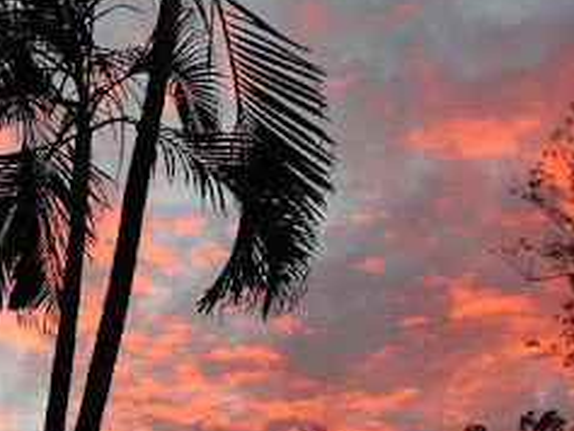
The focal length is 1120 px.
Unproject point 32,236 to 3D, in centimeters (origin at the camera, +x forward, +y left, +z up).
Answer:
(1101, 254, -21)

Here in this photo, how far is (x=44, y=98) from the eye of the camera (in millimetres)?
10200

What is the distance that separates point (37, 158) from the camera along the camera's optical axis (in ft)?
34.7

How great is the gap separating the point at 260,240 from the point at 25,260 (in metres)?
3.92

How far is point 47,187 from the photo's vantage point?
10.8m

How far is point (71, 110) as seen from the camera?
945cm

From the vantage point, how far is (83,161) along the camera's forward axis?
31.6 feet

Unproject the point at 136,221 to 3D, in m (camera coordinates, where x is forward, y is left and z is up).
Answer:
(7.74, 1.04, -0.04)

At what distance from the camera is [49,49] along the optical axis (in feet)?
29.9

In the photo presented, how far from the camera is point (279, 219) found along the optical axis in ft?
26.7

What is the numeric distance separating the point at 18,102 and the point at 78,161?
140 centimetres

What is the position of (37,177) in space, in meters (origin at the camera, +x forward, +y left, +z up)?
(10.68, 2.41, 0.36)

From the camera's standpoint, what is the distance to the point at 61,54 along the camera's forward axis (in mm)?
8905

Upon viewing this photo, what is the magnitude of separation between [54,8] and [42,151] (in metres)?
2.46

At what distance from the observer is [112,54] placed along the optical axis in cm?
898
